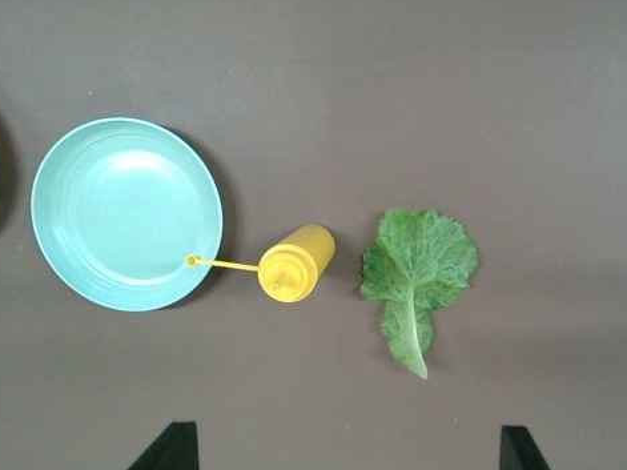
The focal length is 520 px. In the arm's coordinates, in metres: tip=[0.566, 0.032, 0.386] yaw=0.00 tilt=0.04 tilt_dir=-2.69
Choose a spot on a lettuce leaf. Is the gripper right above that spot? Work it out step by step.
Lettuce leaf: pixel (421, 260)
Going straight down, the gripper lands at: (387, 258)
Error right in the picture ≈ 0.034 m
Error up in the picture ≈ 0.000 m
Picture right, in the arm's axes = (cos(yaw), sin(yaw)) = (cos(0.00), sin(0.00)) = (1.000, 0.000)
Picture up, in the arm's axes = (-sin(yaw), cos(yaw)) = (0.000, 1.000)
Move = error right × picture right + error up × picture up = 0.034 × (1.000, 0.000) + 0.000 × (0.000, 1.000) = (0.034, 0.000) m
New position = tip + move = (0.566, 0.032) + (0.034, 0.000) = (0.600, 0.032) m
Length of the move = √(0.034² + 0.000²) = 0.034 m
Lined up (within 0.02 m)? 0.034 ≥ 0.02, so no
